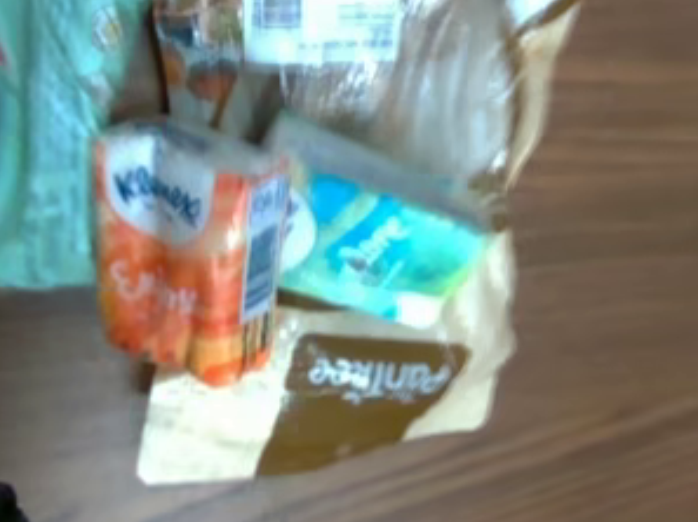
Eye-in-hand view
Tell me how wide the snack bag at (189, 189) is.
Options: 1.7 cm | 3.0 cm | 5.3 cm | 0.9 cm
5.3 cm
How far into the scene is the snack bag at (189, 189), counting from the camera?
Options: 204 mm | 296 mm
204 mm
